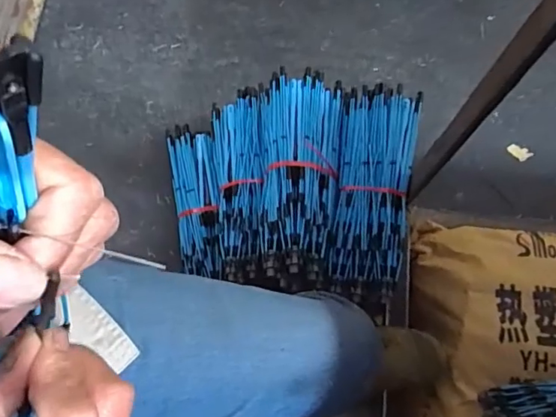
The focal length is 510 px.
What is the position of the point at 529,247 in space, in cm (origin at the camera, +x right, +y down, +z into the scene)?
(40.2, 6.2, 81.6)

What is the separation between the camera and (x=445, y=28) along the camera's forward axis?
1.129 m

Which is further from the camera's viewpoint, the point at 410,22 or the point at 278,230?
the point at 410,22

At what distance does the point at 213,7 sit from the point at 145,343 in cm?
92.8

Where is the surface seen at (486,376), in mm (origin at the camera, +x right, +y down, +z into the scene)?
(305, 246, 746)

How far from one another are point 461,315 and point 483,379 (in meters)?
0.096

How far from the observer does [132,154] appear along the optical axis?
1.035 metres

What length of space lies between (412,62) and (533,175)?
1.129 feet

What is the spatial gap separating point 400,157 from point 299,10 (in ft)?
1.783

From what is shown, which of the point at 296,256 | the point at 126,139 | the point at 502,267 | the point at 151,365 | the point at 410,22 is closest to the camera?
the point at 151,365

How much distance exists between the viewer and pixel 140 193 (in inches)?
39.99

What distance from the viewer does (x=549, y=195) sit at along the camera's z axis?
970 mm

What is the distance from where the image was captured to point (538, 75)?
3.655 ft

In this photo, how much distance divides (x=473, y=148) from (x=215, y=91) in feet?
1.836

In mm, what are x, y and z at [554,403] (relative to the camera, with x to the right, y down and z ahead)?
(356, 252, 658)

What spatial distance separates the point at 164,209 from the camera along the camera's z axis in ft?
3.258

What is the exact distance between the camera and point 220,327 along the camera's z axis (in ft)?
1.320

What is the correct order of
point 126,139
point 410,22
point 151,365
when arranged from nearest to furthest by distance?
point 151,365, point 126,139, point 410,22

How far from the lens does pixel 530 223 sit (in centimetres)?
88.2

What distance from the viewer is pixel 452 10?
114.8 centimetres

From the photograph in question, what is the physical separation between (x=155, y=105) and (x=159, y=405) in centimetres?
79.0

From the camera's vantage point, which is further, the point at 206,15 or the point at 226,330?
the point at 206,15

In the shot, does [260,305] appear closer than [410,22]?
Yes
